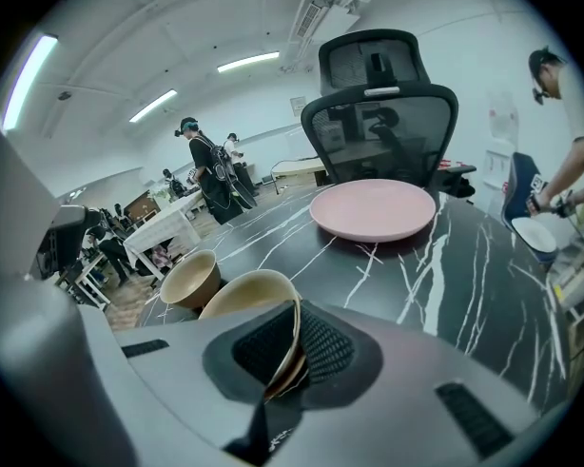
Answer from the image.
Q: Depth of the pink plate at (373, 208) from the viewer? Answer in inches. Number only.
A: 10.9
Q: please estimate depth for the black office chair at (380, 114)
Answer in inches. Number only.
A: 11.7
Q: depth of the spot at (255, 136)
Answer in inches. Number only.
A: 137.8
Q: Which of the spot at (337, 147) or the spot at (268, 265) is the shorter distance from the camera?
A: spot at (268, 265)
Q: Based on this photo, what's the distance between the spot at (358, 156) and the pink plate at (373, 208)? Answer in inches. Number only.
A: 10.9
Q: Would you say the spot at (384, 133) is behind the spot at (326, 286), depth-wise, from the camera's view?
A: Yes.
